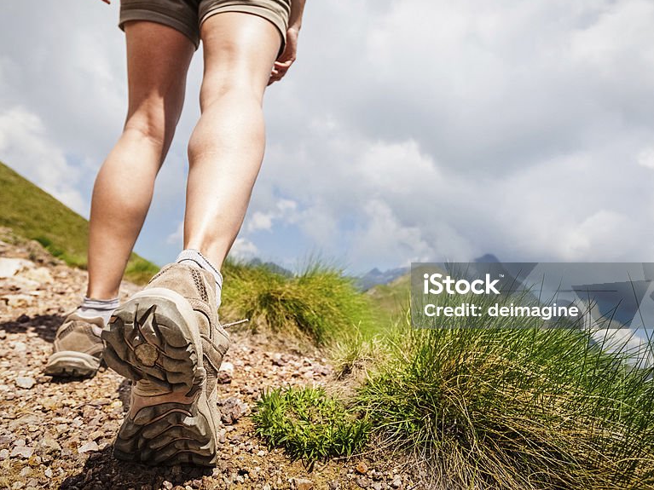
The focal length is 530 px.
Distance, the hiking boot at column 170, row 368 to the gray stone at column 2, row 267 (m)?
Approximately 1.494 m

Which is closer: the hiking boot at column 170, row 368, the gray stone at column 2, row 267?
The hiking boot

